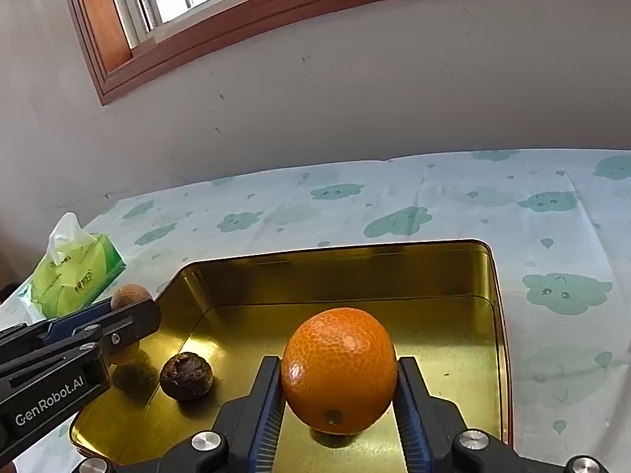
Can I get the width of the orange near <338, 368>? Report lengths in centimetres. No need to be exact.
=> approximately 3 centimetres
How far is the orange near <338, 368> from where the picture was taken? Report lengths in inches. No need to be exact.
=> approximately 4 inches
